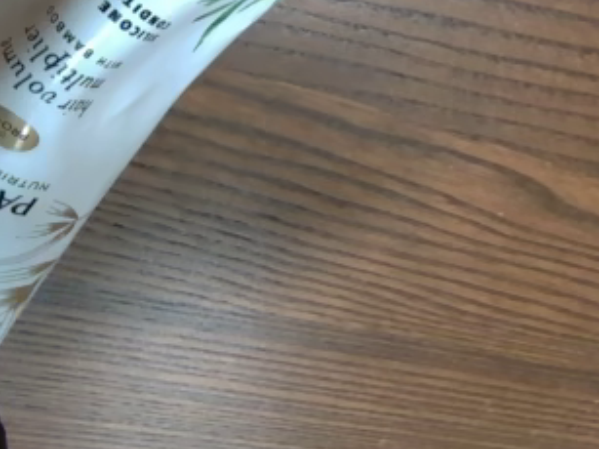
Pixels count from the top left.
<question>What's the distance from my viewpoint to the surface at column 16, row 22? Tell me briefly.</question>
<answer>About 12.1 centimetres.</answer>
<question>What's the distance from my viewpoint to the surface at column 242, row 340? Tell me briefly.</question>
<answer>About 20.9 centimetres.</answer>
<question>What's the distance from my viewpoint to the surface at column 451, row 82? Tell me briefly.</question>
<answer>About 18.1 centimetres.</answer>
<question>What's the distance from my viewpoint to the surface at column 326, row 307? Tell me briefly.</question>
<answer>About 20.8 centimetres.</answer>
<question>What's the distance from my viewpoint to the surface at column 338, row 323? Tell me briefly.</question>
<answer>About 21.2 centimetres.</answer>
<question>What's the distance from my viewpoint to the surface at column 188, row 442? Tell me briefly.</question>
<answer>About 22.3 centimetres.</answer>
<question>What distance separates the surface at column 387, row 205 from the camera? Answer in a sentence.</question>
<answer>I'd say 19.6 centimetres.</answer>
